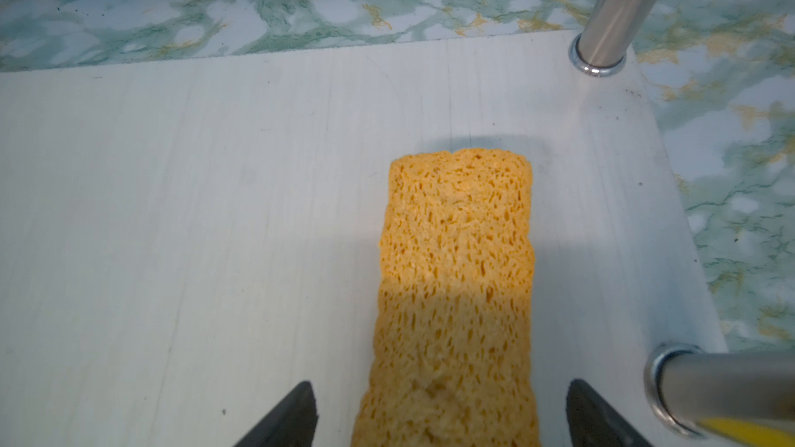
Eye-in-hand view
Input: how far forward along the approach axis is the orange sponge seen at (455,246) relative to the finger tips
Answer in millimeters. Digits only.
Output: 27
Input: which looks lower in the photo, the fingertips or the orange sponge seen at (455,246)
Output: the fingertips
